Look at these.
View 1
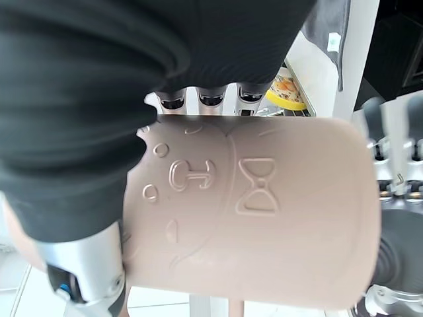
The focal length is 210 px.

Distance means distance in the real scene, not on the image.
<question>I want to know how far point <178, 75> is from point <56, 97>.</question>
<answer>4.2 cm</answer>
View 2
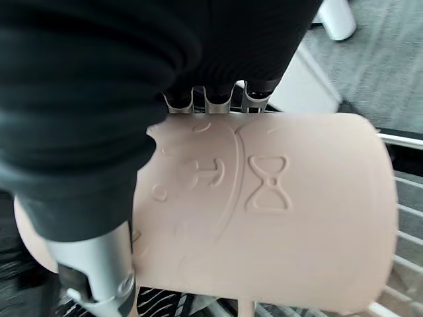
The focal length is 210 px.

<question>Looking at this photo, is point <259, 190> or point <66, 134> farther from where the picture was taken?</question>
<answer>point <259, 190></answer>
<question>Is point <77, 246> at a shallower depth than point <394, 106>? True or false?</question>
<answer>true</answer>
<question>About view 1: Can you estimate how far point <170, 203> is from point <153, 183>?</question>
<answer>1.2 cm</answer>
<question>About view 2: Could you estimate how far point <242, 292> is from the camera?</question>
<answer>9.1 cm</answer>
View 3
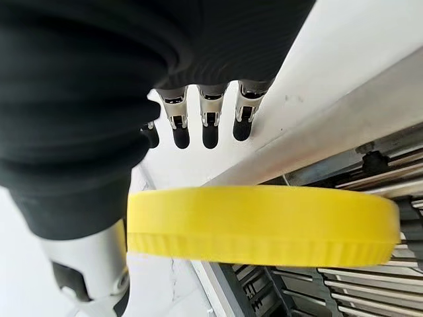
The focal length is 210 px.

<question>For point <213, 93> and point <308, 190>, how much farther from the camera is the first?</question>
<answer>2.1 cm</answer>
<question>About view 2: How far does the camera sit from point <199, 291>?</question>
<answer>9.7 cm</answer>
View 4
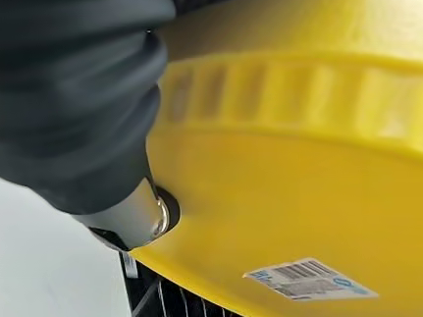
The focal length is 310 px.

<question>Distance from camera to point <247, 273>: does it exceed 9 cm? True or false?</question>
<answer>true</answer>
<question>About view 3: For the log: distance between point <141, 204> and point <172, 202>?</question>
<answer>2.6 cm</answer>
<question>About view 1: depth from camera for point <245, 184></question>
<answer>8.6 cm</answer>
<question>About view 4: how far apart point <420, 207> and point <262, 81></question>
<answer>5.5 cm</answer>
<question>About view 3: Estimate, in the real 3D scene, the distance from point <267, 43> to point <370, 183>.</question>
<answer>15.9 cm</answer>
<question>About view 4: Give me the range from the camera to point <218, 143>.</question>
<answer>8.5 cm</answer>
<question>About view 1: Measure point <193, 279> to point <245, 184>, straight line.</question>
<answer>4.5 cm</answer>
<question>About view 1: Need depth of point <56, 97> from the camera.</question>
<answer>4.5 cm</answer>
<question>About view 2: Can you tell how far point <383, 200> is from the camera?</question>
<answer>8.0 cm</answer>
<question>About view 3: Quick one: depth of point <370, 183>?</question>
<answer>16.8 cm</answer>
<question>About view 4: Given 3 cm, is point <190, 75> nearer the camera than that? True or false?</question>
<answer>false</answer>
